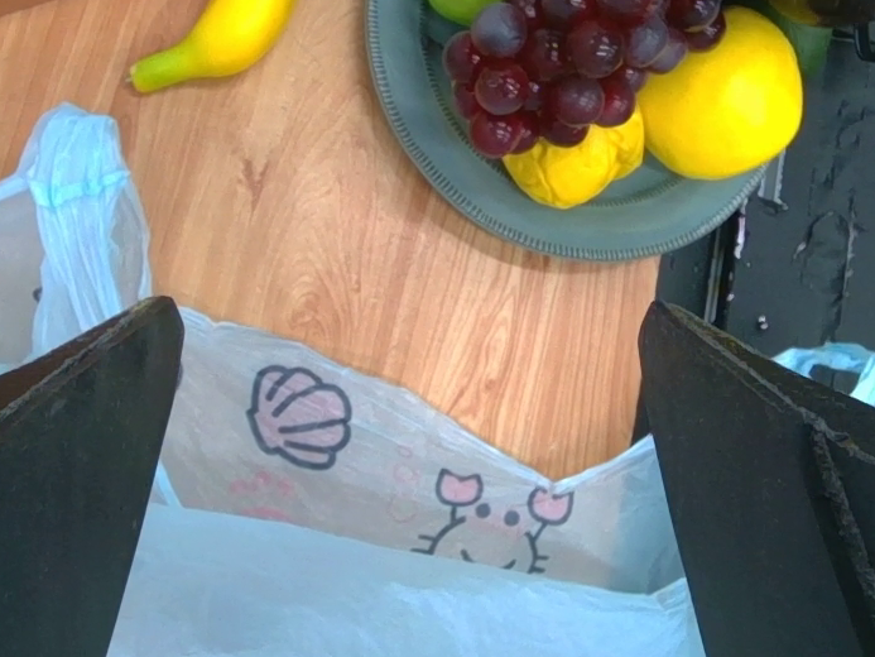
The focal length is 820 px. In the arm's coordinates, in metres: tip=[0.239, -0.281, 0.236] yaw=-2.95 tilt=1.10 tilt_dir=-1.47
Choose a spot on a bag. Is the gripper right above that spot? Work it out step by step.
Bag: at (360, 546)
Spot straight below the gripper: (330, 371)
Gap right in the picture ≈ 0.007 m
Gap up in the picture ≈ -0.063 m
Picture right, in the arm's axes = (cos(yaw), sin(yaw)) = (cos(-2.95), sin(-2.95)) = (-0.982, -0.190)
Picture up, in the arm's axes = (-sin(yaw), cos(yaw)) = (0.190, -0.982)
Move = gap right × picture right + gap up × picture up = 0.007 × (-0.982, -0.190) + (-0.063) × (0.190, -0.982) = (-0.019, 0.061) m
Target = tip + move = (0.239, -0.281) + (-0.019, 0.061) = (0.220, -0.220) m
Distance to move = √((-0.019)² + 0.061²) = 0.064 m
Lined up (within 0.02 m)? 0.064 ≥ 0.02, so no
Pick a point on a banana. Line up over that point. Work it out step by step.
Banana: at (243, 22)
Spot straight below the gripper: (330, 371)
Gap right in the picture ≈ -0.045 m
Gap up in the picture ≈ 0.147 m
Picture right, in the arm's axes = (cos(yaw), sin(yaw)) = (cos(-2.95), sin(-2.95)) = (-0.982, -0.190)
Picture up, in the arm's axes = (-sin(yaw), cos(yaw)) = (0.190, -0.982)
Move = gap right × picture right + gap up × picture up = -0.045 × (-0.982, -0.190) + 0.147 × (0.190, -0.982) = (0.072, -0.136) m
Target = tip + move = (0.239, -0.281) + (0.072, -0.136) = (0.311, -0.417) m
Distance to move = √(0.072² + (-0.136)²) = 0.154 m
Already lined up (within 0.02 m)? 0.154 ≥ 0.02, so no
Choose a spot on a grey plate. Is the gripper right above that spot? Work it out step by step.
Grey plate: at (658, 207)
Spot straight below the gripper: (330, 371)
Gap right in the picture ≈ 0.155 m
Gap up in the picture ≈ 0.079 m
Picture right, in the arm's axes = (cos(yaw), sin(yaw)) = (cos(-2.95), sin(-2.95)) = (-0.982, -0.190)
Picture up, in the arm's axes = (-sin(yaw), cos(yaw)) = (0.190, -0.982)
Move = gap right × picture right + gap up × picture up = 0.155 × (-0.982, -0.190) + 0.079 × (0.190, -0.982) = (-0.137, -0.107) m
Target = tip + move = (0.239, -0.281) + (-0.137, -0.107) = (0.102, -0.388) m
Distance to move = √((-0.137)² + (-0.107)²) = 0.174 m
Lined up (within 0.02 m)? 0.174 ≥ 0.02, so no
